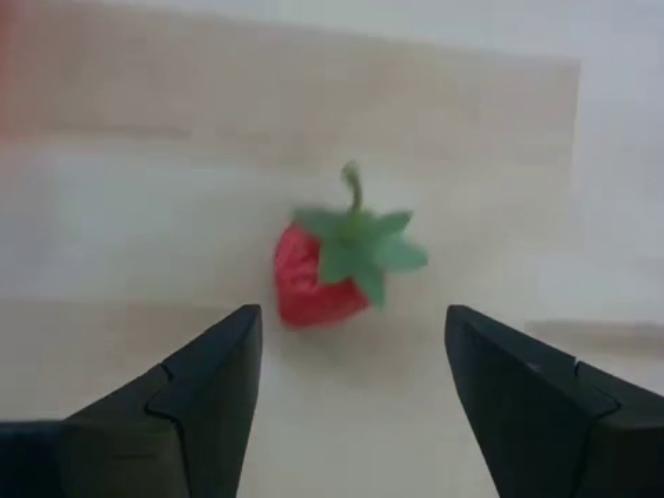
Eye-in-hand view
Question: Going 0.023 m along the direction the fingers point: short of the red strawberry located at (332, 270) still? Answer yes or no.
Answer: No

